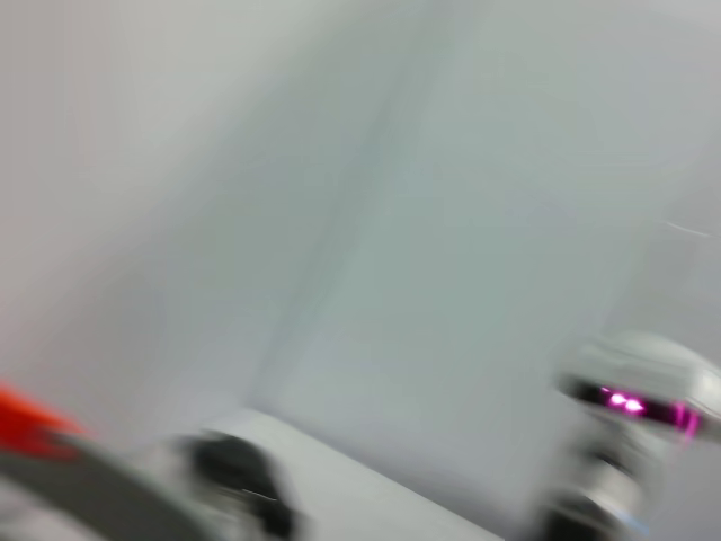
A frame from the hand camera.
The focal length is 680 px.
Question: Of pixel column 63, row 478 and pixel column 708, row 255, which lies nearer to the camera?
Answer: pixel column 63, row 478

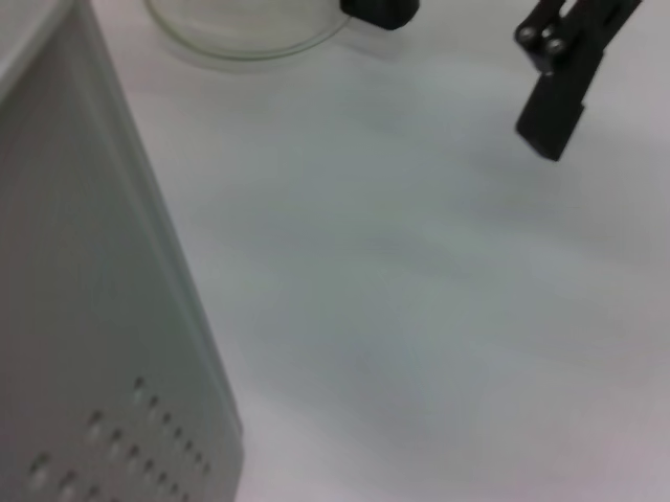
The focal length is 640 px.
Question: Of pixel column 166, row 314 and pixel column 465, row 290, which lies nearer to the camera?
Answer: pixel column 166, row 314

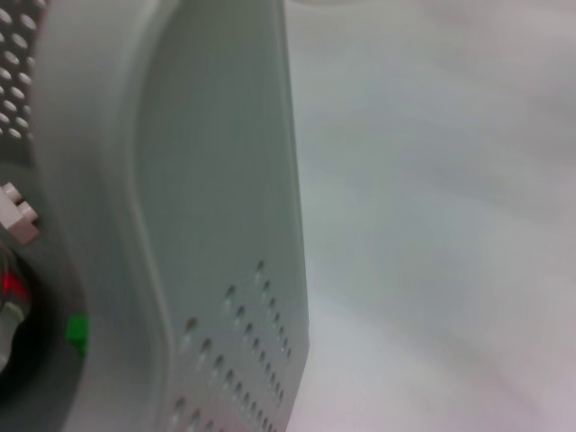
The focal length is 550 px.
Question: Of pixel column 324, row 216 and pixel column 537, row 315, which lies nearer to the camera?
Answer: pixel column 537, row 315

